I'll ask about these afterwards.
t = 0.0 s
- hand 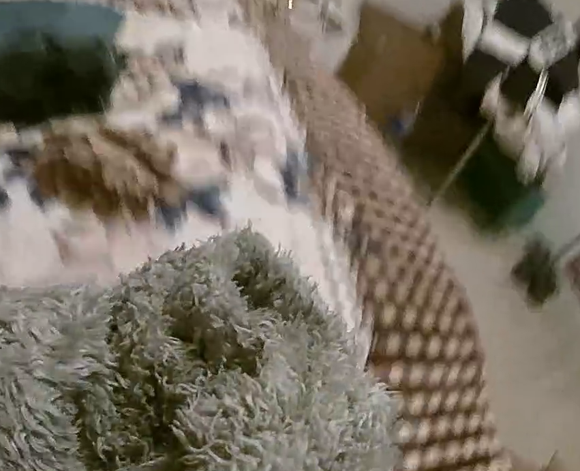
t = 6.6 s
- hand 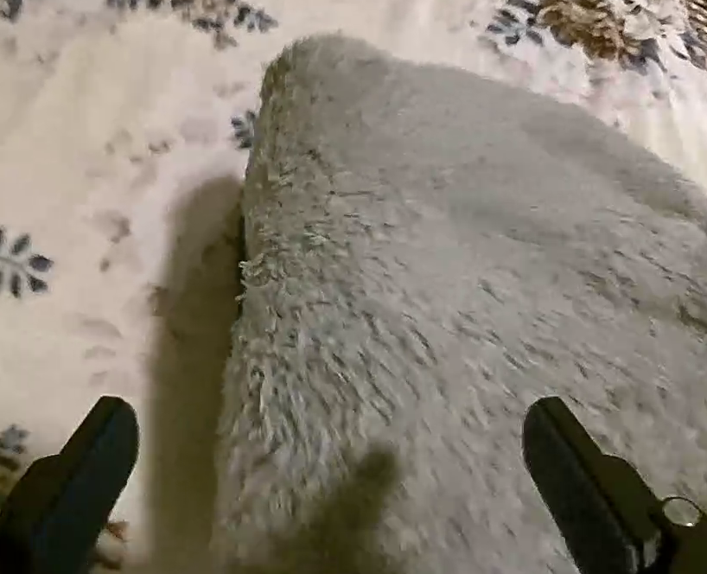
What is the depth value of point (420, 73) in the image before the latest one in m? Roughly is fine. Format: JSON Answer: {"value_m": 2.0}
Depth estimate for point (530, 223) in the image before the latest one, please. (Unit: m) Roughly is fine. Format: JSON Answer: {"value_m": 2.5}
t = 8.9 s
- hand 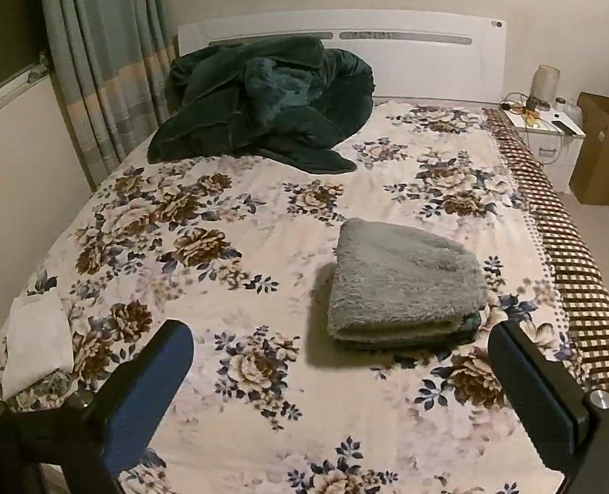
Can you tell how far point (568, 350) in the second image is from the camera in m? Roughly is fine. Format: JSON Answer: {"value_m": 0.2}
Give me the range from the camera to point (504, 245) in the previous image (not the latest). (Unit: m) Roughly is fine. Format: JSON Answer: {"value_m": 0.2}
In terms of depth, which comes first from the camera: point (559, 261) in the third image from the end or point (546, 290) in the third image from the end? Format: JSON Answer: {"value": "point (546, 290) in the third image from the end"}
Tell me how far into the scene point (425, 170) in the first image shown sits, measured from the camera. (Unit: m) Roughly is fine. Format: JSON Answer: {"value_m": 2.4}
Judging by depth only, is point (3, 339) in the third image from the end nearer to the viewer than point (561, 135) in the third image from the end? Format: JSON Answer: {"value": true}
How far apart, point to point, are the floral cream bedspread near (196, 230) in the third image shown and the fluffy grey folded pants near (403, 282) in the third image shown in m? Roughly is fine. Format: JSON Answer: {"value_m": 0.7}
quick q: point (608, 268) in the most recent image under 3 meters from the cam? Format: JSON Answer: {"value": true}
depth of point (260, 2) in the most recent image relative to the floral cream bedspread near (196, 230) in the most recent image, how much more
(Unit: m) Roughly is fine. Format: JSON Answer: {"value_m": 0.6}
